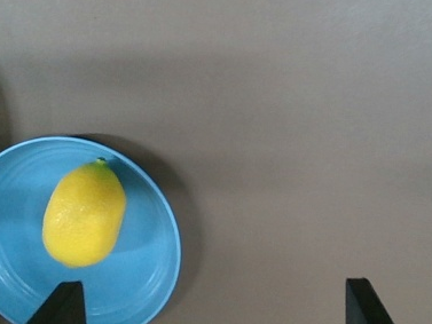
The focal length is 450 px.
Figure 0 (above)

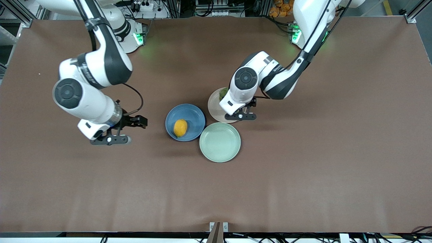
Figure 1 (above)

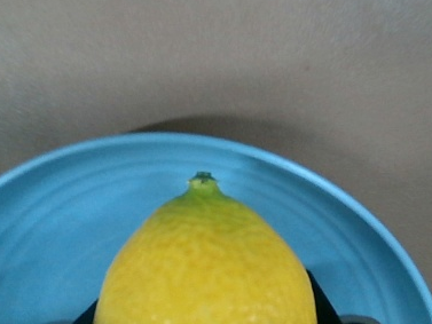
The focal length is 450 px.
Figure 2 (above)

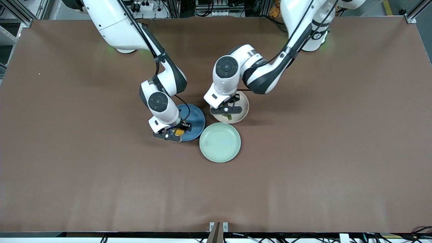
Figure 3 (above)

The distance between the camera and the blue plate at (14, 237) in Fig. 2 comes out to 16.4 cm.
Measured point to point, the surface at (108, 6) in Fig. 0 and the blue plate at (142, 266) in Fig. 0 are 23.2 cm apart.
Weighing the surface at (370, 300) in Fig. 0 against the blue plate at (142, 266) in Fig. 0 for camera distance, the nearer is the surface at (370, 300) in Fig. 0.
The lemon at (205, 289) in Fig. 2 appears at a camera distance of 11.2 cm.
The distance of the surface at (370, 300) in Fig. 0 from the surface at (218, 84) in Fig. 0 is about 26.8 cm.
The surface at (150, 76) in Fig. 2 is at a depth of 16.1 cm.
